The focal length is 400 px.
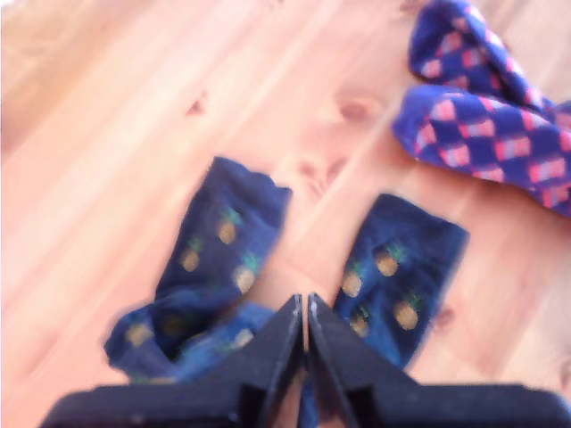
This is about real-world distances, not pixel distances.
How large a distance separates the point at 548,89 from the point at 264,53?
0.247 metres

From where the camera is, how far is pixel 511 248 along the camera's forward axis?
306 mm

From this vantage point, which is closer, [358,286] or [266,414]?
[266,414]

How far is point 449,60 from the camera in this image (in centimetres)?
32.3

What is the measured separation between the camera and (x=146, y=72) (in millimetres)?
343

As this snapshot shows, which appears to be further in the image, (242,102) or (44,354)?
(242,102)

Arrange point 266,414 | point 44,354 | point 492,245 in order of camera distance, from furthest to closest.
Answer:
point 492,245 → point 44,354 → point 266,414

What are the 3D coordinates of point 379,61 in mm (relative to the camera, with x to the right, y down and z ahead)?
(77, -138, 353)

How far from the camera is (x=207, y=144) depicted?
0.324m

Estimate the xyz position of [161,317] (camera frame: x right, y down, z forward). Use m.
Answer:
(-0.076, 0.058, 0.237)

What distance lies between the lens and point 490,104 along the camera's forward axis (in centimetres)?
29.0

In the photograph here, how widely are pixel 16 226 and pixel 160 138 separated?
12.3 cm

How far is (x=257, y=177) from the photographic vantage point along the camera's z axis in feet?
1.011

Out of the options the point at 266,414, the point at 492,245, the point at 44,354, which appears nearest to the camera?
the point at 266,414

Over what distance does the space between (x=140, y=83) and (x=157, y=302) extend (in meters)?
0.197

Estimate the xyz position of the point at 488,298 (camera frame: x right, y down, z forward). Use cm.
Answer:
(14.3, 5.7, 29.4)

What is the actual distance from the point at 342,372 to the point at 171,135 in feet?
0.929

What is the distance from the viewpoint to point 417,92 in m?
0.313

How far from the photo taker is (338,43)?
35.7 centimetres

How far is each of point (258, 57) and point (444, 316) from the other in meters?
0.259

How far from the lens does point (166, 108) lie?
333 mm

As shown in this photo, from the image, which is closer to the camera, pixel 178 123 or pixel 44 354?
pixel 44 354

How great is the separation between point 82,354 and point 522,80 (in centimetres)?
36.7
